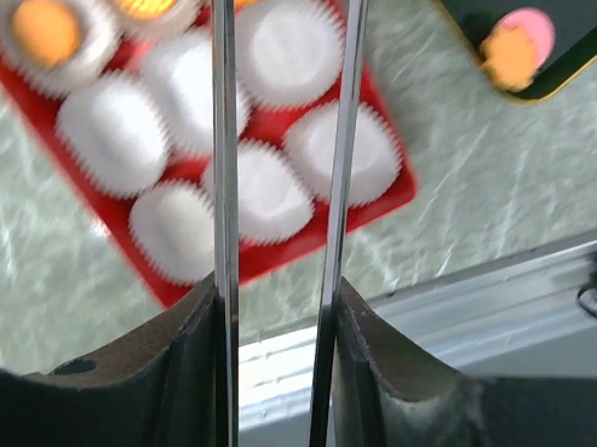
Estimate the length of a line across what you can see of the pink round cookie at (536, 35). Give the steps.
True size: about 4.1 cm
Edges: (513, 11), (552, 51)
Apparent size = sqrt((552 - 513)^2 + (51 - 11)^2) = 56 px
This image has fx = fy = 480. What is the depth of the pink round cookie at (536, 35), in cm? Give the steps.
Depth = focal length * true size / apparent size = 480 * 4.1 / 56 = 35.1 cm
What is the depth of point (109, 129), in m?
0.334
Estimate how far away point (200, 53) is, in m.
0.315
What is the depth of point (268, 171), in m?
0.357
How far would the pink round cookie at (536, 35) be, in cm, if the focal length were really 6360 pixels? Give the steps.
Depth = focal length * true size / apparent size = 6360 * 4.1 / 56 = 465.6 cm
